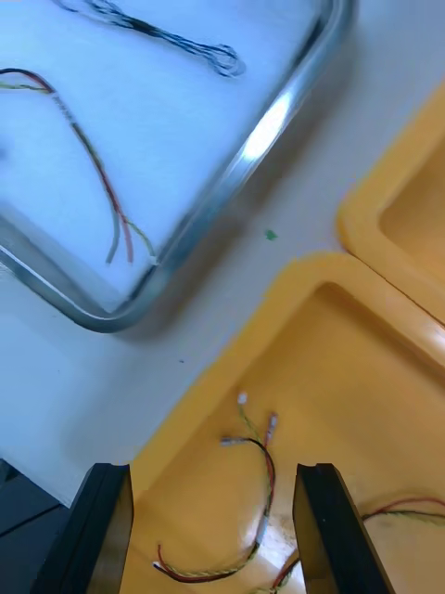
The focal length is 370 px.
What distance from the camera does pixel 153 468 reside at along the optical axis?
0.214 m

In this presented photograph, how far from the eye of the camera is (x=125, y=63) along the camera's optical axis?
0.232 m

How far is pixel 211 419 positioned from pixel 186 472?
5.1 cm

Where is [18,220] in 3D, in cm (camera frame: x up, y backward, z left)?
(5.5, -26.2, 14.2)

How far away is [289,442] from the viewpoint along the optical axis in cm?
26.5

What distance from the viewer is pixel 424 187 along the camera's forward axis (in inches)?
8.85

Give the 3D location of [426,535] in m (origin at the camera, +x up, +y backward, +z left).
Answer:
(-0.174, -0.264, -0.155)

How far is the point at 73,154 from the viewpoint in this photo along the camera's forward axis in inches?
9.73

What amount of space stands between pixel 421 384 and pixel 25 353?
0.294m

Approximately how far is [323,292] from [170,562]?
25.4 cm

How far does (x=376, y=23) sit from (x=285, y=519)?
340 mm

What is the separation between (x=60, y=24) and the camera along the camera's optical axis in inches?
9.18

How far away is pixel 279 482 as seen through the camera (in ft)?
0.891

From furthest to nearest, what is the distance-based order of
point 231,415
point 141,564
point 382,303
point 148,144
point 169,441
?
point 141,564 → point 231,415 → point 148,144 → point 169,441 → point 382,303

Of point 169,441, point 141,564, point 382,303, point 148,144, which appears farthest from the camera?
point 141,564

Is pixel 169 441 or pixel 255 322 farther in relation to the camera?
pixel 169 441

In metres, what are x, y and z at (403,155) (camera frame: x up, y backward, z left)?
(0.064, -0.164, -0.085)

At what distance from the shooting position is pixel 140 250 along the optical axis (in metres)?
0.252

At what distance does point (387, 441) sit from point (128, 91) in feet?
0.967

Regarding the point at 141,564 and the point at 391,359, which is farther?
the point at 141,564

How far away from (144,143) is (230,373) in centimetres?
15.8

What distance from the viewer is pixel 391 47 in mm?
215

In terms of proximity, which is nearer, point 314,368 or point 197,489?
point 314,368
